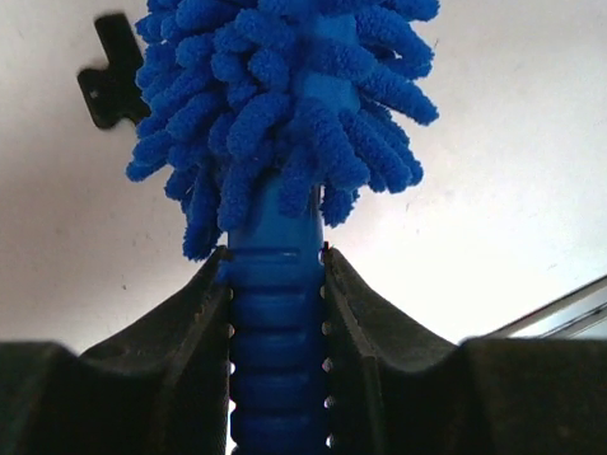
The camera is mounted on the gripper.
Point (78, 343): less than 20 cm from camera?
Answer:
no
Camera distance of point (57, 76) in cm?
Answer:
30.7 cm
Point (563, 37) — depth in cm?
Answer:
34.0 cm
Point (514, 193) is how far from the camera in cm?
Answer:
33.3 cm
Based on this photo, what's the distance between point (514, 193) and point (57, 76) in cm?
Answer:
30.7 cm
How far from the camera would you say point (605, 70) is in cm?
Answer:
34.2 cm
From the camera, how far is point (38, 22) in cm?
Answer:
30.7 cm
